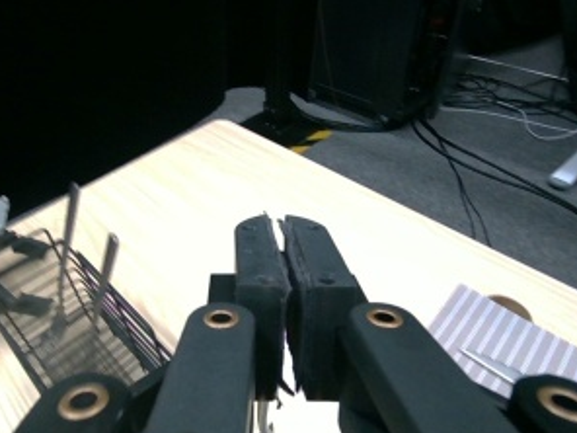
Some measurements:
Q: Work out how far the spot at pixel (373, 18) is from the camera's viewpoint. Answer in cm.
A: 163cm
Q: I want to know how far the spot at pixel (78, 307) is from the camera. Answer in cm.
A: 46cm
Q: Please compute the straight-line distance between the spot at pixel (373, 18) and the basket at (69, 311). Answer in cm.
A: 155cm
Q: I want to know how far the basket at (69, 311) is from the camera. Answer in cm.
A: 46cm
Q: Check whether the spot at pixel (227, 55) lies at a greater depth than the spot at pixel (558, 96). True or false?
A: false
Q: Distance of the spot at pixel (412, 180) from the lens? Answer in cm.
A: 166cm
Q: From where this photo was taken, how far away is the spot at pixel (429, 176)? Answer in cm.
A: 168cm
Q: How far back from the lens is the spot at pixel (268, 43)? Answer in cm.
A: 165cm
